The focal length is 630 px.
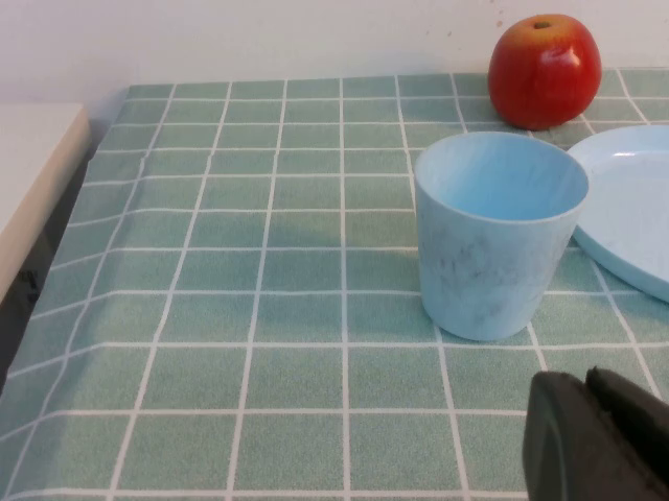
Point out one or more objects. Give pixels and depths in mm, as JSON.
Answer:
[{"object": "cup", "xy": [501, 235], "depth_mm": 277}]

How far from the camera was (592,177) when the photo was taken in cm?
45.2

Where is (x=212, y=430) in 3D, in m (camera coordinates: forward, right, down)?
(0.294, -0.057, 0.080)

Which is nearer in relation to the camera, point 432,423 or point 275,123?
point 432,423

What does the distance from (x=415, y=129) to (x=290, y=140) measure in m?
0.103

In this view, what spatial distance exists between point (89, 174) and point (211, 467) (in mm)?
281

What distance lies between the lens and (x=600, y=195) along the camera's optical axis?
0.437 meters

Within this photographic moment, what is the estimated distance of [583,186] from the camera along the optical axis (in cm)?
29.3

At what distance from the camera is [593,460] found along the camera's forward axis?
0.082 metres

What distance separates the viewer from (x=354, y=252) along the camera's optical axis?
399 millimetres

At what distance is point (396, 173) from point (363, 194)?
0.122ft

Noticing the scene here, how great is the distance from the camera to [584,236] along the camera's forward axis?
38.3 cm

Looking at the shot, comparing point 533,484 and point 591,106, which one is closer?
point 533,484

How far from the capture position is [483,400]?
306 mm

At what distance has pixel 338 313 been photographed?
1.164ft

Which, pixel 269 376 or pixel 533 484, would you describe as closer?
pixel 533 484

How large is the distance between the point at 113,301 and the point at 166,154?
0.165 m

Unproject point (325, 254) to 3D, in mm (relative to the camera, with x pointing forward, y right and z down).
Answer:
(398, -7, -2)
